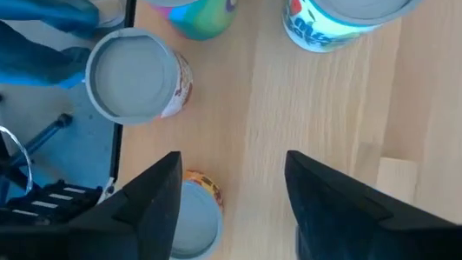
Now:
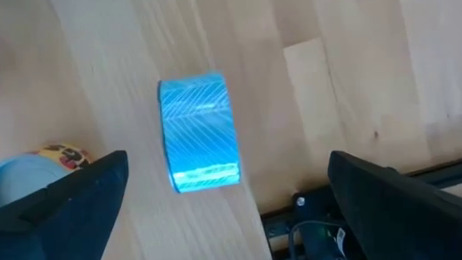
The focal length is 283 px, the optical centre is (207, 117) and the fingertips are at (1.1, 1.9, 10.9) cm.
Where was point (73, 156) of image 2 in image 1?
[217, 194]
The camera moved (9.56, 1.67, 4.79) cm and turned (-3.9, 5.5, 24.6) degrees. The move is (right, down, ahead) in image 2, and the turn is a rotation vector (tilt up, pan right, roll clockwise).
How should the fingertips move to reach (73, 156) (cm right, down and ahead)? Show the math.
Match in image 1: (217, 194)
Lens distortion: small
Corrected for the turn = (217, 194) rotated by (3.9, -5.5, -24.6) degrees = (217, 169)
Parallax in x = 217 - 73 = 144 px
Pixels from centre = 217 - 207 = 10 px
Depth = (focal length * move right - pixels from centre * move ahead) / parallax = (283 * 9.56 - 10 * 4.79) / 144 = (2705.48 - 47.9) / 144 = 2657.58 / 144 = 18.5 cm
Right of the camera = (x - centre x) * depth / focal length = (73 - 207) * 18.5 / 283 = -8.8 cm
Down from the camera = (y - centre y) * depth / focal length = (156 - 117) * 18.5 / 283 = 2.5 cm
Offset = (right, down, depth) - fingertips = (-8.8, 2.5, 18.5) - (1.1, 1.9, 10.9) = (-9.9, 0.6, 7.6) cm
Between the fingers? no
